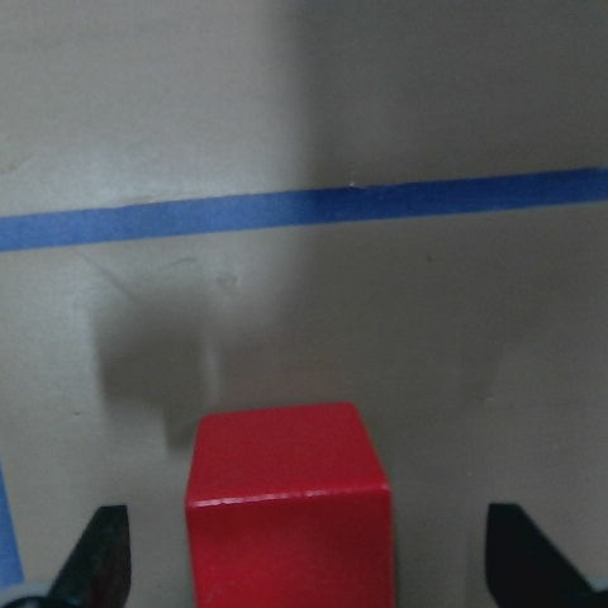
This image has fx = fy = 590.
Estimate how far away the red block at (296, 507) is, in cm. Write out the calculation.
Physical size ≈ 4.8 cm
Opposite edges: (186, 512), (390, 504)
Apparent size = √((390 - 186)² + (512 - 504)²) = 204 px
Distance = focal length × physical size / apparent size = 590 × 4.8 / 204 = 13.9 cm
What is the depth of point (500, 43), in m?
0.16
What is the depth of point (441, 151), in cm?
16.6
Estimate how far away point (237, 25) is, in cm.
15.7
